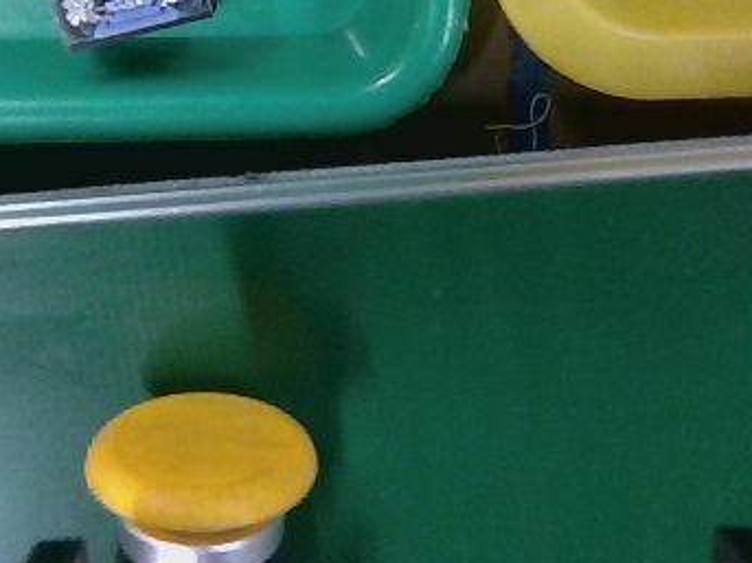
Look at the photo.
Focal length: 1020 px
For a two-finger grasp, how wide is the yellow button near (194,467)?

approximately 3.6 cm

